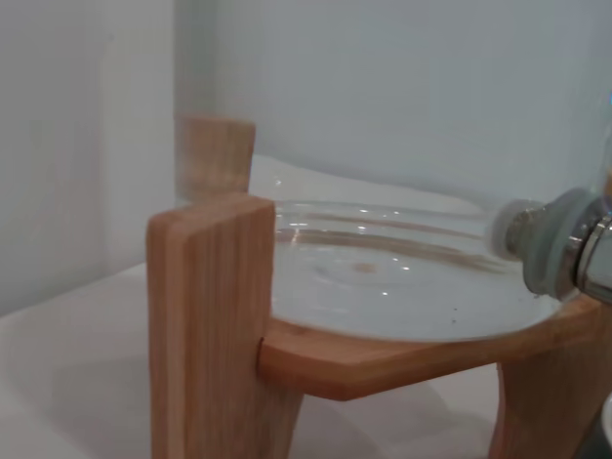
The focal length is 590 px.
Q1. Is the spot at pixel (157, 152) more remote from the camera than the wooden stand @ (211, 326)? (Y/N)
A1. Y

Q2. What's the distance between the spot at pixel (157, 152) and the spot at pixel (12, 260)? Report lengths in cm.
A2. Close to 11.8 centimeters.

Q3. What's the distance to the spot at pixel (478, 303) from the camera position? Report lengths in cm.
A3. That's 19.4 centimeters.

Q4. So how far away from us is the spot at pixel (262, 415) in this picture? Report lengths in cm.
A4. Around 17.7 centimeters.

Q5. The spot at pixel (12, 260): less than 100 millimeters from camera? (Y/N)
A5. N

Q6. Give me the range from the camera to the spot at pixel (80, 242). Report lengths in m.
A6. I'd say 0.391 meters.

